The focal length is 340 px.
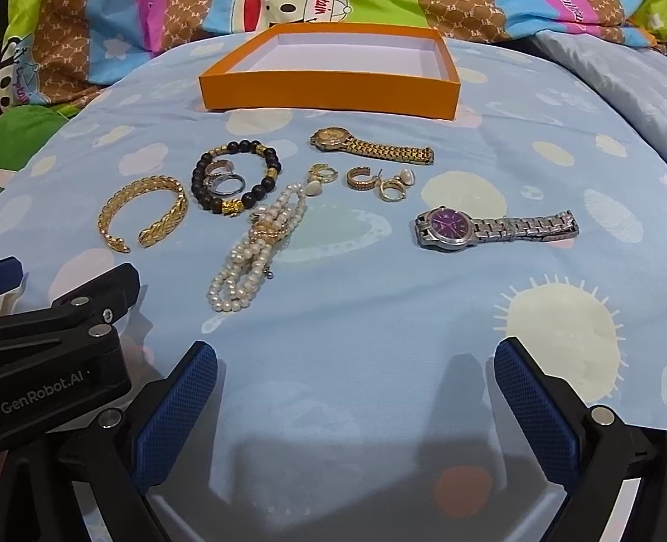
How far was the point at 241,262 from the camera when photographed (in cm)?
15.1

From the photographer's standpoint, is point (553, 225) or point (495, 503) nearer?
point (495, 503)

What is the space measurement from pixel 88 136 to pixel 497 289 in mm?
369

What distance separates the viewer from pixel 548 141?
21.9 cm

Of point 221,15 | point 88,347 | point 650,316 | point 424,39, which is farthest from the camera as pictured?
point 221,15

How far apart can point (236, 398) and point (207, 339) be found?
2.9 centimetres

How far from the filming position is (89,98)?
48.6 cm

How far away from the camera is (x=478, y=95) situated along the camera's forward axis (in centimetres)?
26.8

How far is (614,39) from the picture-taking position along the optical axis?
0.431 m

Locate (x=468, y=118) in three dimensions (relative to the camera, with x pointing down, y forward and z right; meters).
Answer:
(-0.118, 0.236, 0.104)

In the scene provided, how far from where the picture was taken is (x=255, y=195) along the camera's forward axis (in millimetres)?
183

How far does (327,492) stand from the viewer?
0.317 ft

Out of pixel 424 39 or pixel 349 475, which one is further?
pixel 424 39

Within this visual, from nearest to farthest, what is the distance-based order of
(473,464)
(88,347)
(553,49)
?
1. (88,347)
2. (473,464)
3. (553,49)

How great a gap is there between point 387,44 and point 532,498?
0.454 m

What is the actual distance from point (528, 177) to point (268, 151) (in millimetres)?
166

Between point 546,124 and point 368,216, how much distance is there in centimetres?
20.3

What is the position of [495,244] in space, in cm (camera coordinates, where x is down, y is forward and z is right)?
(-1.2, 15.6, 7.9)

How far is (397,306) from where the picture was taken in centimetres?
13.9

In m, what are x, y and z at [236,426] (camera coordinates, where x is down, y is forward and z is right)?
(0.056, 0.111, -0.035)

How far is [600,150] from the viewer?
216mm

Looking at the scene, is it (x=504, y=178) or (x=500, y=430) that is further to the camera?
(x=504, y=178)

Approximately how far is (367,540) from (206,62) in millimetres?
473
